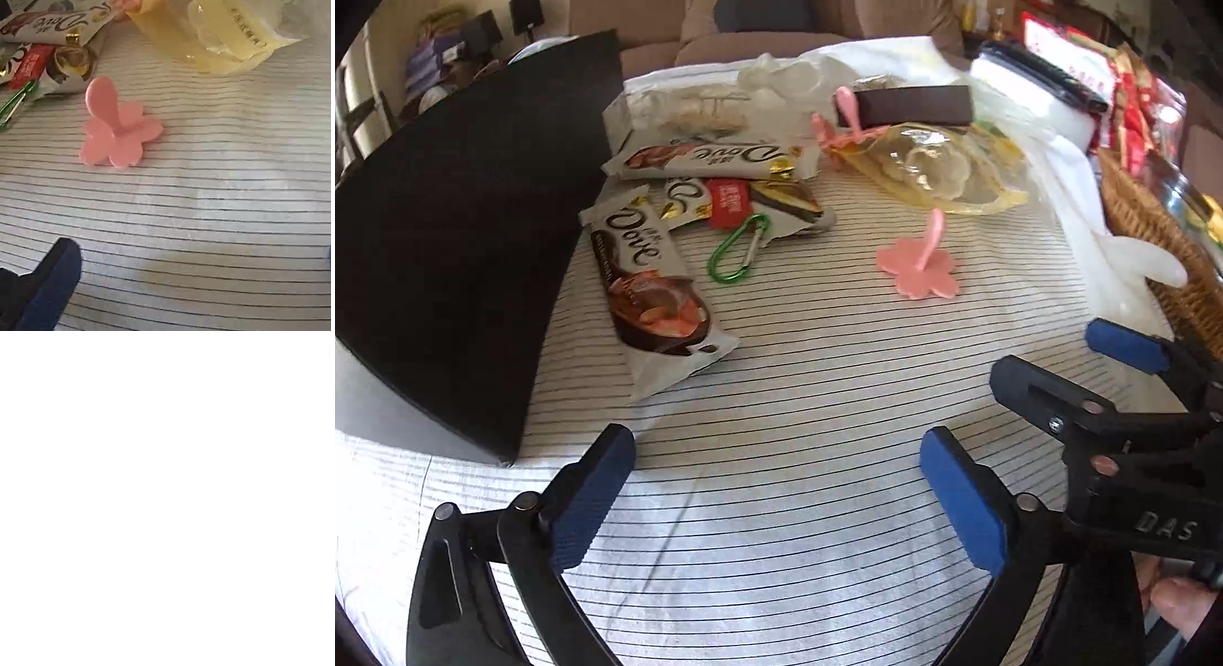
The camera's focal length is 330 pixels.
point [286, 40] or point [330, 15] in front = point [286, 40]
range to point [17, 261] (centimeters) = 13
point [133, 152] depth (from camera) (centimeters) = 15
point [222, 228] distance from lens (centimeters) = 12
